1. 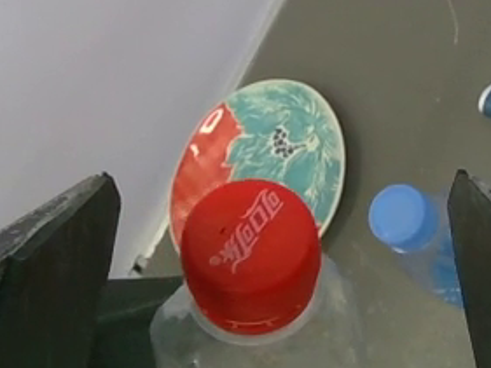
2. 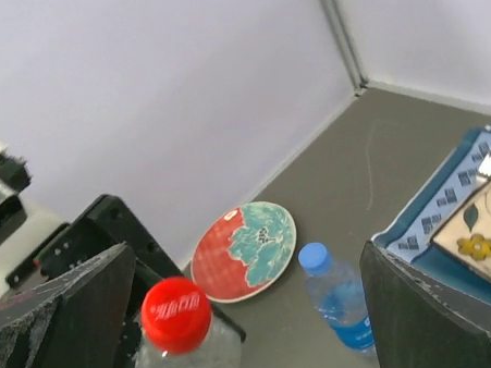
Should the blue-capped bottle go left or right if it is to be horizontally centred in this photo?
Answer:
left
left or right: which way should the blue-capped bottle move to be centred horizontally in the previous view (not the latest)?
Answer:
left
